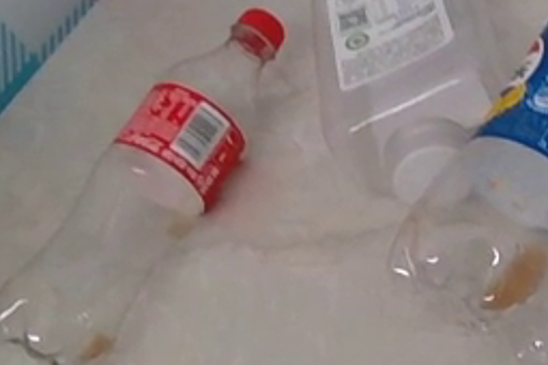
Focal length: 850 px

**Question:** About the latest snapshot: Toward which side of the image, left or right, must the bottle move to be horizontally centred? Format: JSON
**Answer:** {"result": "right"}

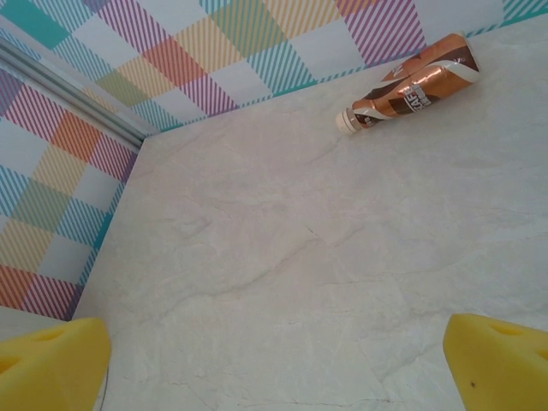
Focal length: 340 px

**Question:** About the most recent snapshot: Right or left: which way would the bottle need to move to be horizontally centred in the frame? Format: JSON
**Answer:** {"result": "left"}

